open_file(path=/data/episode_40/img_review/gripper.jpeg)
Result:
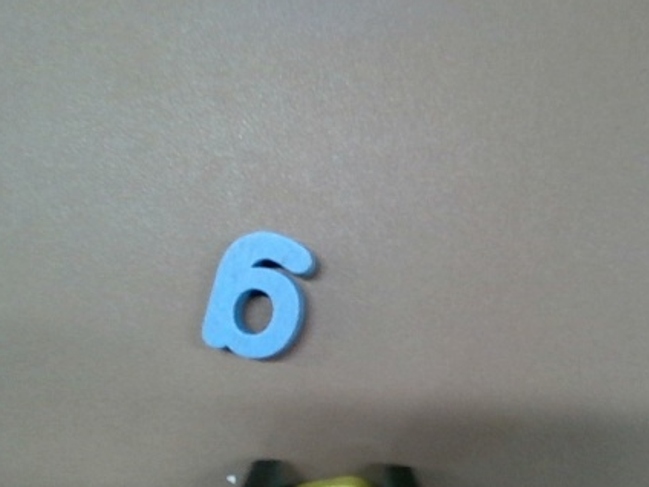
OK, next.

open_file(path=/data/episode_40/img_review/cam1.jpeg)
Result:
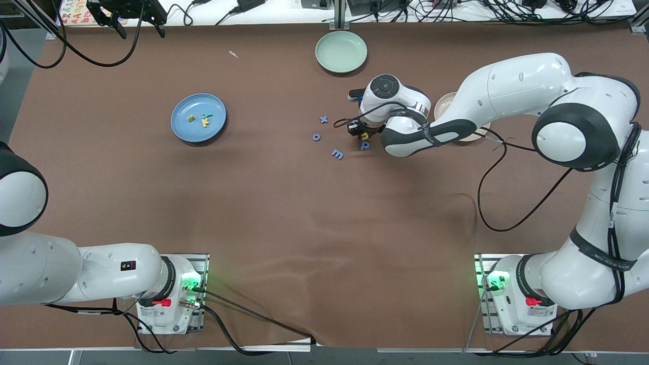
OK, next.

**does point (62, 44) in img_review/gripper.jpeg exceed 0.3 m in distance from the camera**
No

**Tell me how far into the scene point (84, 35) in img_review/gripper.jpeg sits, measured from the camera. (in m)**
0.179 m

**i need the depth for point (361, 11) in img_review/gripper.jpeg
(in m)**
0.169 m

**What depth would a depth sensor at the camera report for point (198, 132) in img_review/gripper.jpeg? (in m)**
0.172 m

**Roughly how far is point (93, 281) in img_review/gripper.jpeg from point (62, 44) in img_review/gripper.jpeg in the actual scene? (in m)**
0.069 m

